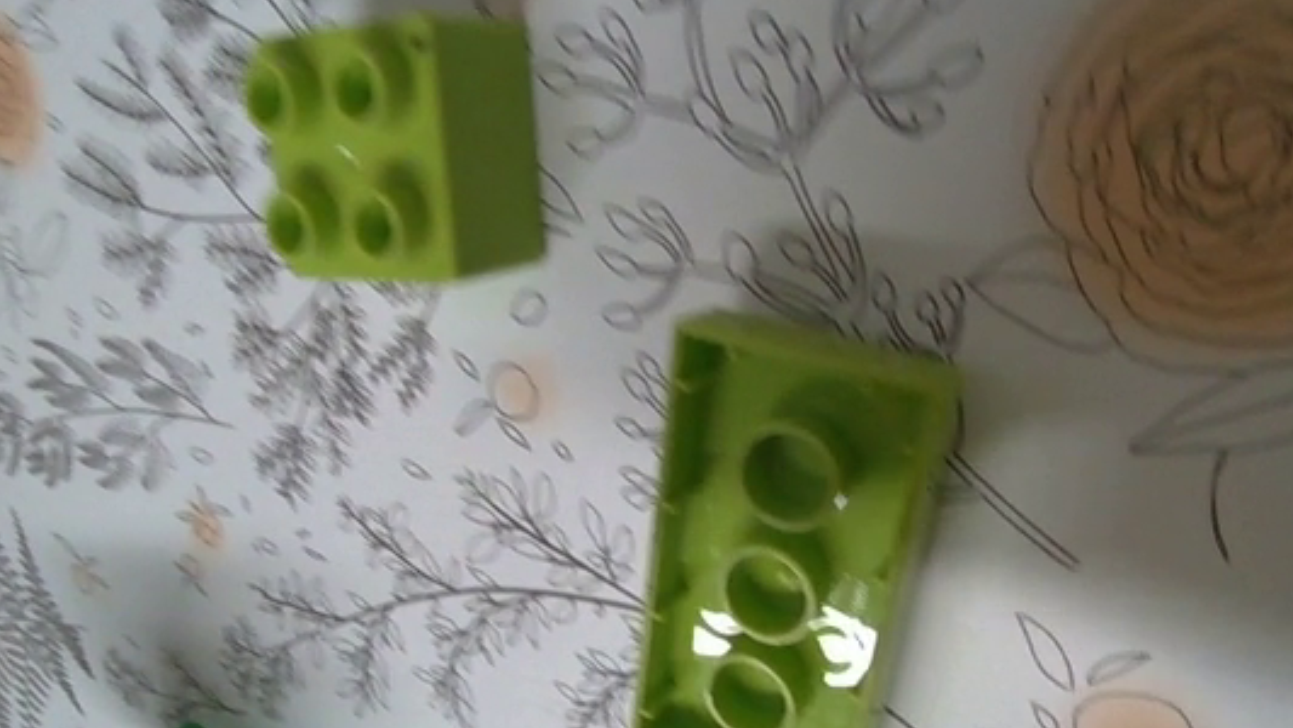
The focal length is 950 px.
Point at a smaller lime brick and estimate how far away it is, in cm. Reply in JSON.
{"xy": [394, 141], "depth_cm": 11.6}
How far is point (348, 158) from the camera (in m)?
0.121
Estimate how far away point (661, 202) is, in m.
0.121
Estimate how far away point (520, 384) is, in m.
0.143
